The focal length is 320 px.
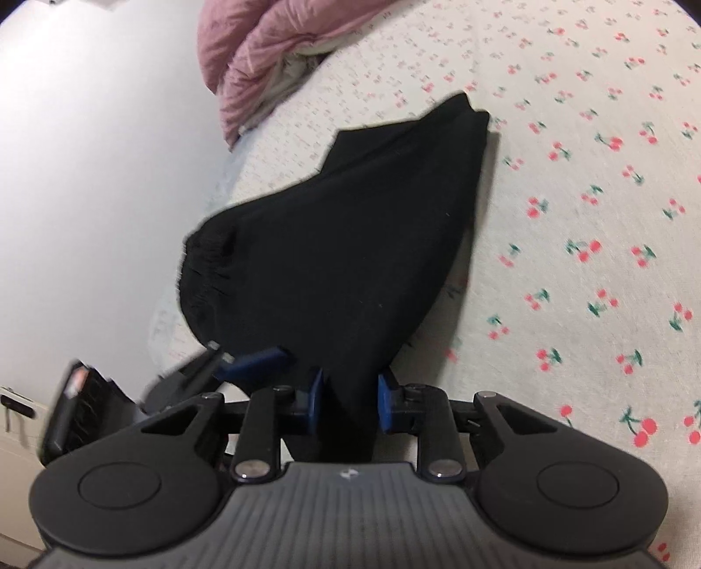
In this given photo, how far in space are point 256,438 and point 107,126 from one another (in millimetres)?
1765

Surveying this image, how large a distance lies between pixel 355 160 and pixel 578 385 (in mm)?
250

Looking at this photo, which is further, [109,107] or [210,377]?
[109,107]

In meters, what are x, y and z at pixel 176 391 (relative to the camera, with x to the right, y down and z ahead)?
(-0.130, 0.070, 0.213)

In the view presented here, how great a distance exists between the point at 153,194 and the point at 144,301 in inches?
20.13

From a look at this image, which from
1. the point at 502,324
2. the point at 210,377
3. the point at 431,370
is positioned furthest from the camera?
the point at 210,377

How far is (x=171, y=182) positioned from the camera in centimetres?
133.7

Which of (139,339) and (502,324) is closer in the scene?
(502,324)

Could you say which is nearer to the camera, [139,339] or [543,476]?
[543,476]

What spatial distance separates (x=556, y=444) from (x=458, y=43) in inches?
16.30

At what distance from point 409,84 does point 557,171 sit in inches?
9.85

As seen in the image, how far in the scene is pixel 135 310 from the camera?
1.25 meters

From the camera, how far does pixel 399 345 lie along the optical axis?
15.4 centimetres

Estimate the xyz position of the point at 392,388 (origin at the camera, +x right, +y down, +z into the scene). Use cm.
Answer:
(1.5, 3.1, 10.9)

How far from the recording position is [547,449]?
0.06 meters

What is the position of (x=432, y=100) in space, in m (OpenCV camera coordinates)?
(0.083, -0.200, 0.275)

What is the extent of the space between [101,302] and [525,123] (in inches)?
62.11

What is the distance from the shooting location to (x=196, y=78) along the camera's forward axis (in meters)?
1.35

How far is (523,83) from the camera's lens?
193 mm

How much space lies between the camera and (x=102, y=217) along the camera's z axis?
1132 mm

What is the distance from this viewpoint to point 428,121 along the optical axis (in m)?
0.22

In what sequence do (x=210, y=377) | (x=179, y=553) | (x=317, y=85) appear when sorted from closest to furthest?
(x=179, y=553) < (x=210, y=377) < (x=317, y=85)

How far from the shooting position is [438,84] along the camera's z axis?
27.7 centimetres
